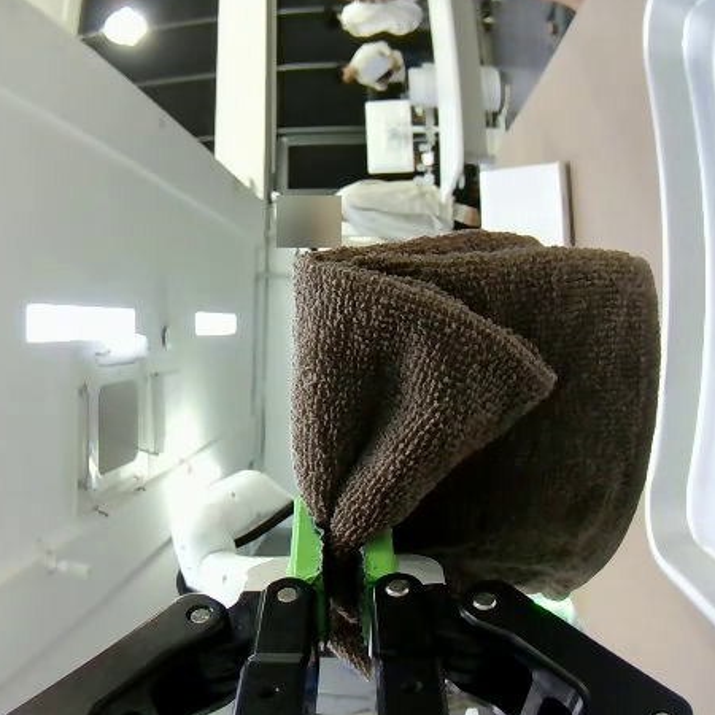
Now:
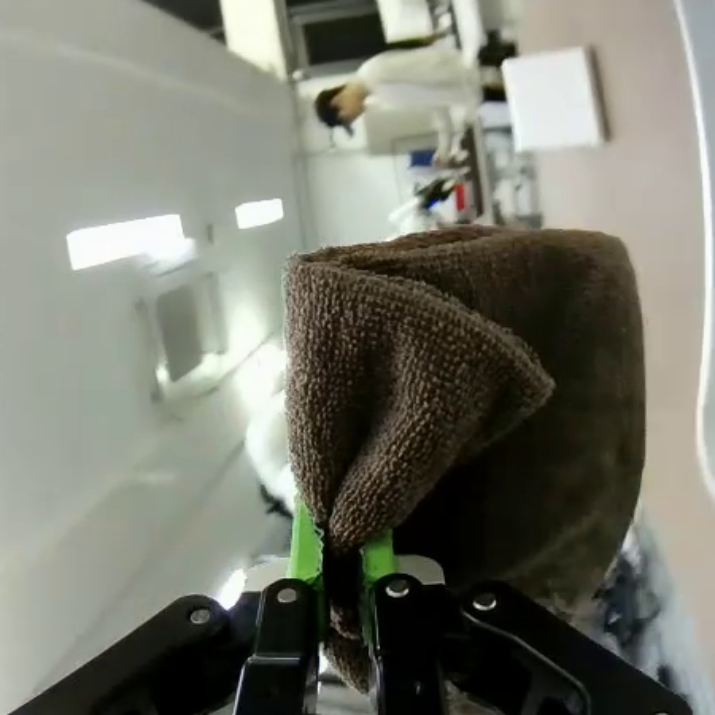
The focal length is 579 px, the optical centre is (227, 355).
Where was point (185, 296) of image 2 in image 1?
[128, 391]
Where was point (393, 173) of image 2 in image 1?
hidden
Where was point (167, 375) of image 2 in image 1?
[96, 467]
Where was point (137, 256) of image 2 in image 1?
[88, 342]
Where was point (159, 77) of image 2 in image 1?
[143, 171]
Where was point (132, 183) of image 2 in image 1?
[97, 269]
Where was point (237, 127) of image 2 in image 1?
[208, 236]
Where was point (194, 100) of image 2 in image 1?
[171, 201]
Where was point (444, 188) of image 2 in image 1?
hidden
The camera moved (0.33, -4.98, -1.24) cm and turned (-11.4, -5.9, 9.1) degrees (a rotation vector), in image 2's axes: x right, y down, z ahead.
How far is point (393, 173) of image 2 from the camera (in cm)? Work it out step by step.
Match in image 1: hidden, so can't triangulate
Depth by eye ≈ 577.0 cm
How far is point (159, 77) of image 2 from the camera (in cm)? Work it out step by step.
Match in image 1: (143, 171)
Lens distortion: too large to triangulate
Depth by eye ≈ 338.7 cm
